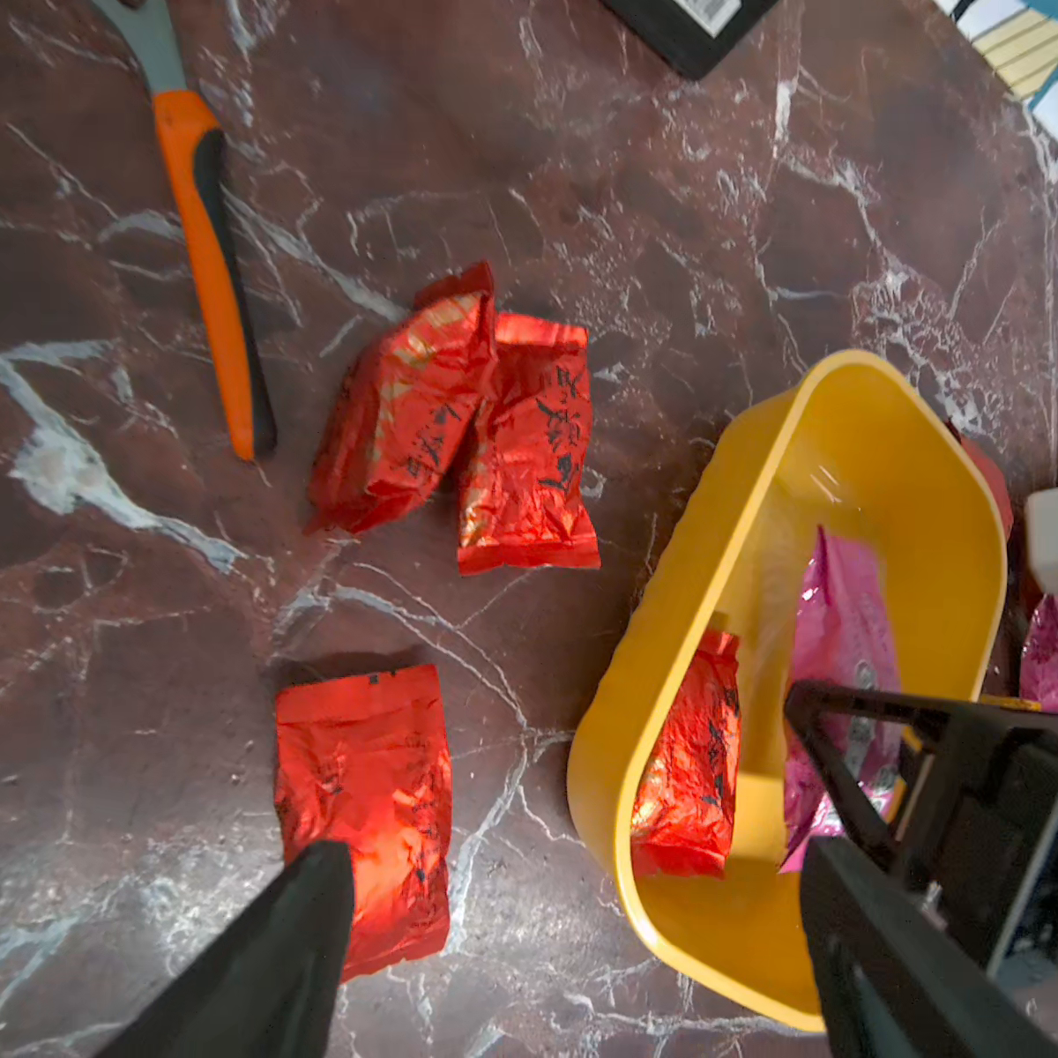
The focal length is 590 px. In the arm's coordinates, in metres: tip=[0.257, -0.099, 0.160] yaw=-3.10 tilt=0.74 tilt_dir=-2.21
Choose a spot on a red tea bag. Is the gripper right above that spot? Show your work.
Red tea bag: pixel (362, 804)
Spot straight below the gripper: (388, 707)
Gap right in the picture ≈ -0.009 m
Gap up in the picture ≈ -0.027 m
Picture right, in the arm's axes = (cos(yaw), sin(yaw)) = (cos(-3.10), sin(-3.10)) = (-0.999, -0.042)
Picture up, in the arm's axes = (-sin(yaw), cos(yaw)) = (0.042, -0.999)
Move = gap right · picture right + gap up · picture up = -0.009 · (-0.999, -0.042) + (-0.027) · (0.042, -0.999) = (0.008, 0.027) m
New position = tip + move = (0.257, -0.099) + (0.008, 0.027) = (0.265, -0.072) m
Length of the move = √(0.008² + 0.027²) = 0.028 m
Lined up (within 0.02 m)? 0.028 ≥ 0.02, so no
